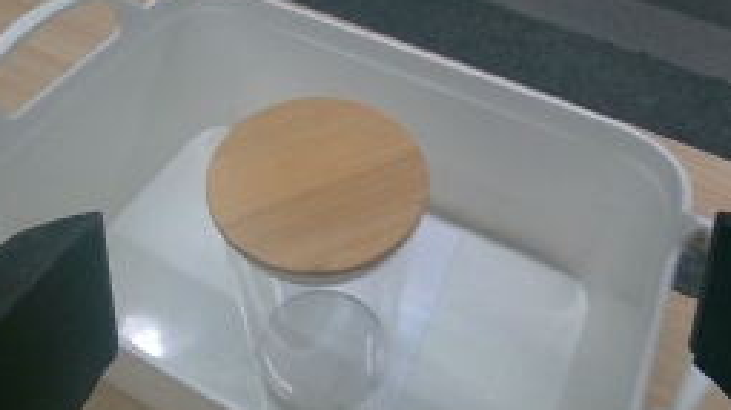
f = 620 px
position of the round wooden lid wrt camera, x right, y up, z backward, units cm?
(-0.9, 0.5, -18.8)
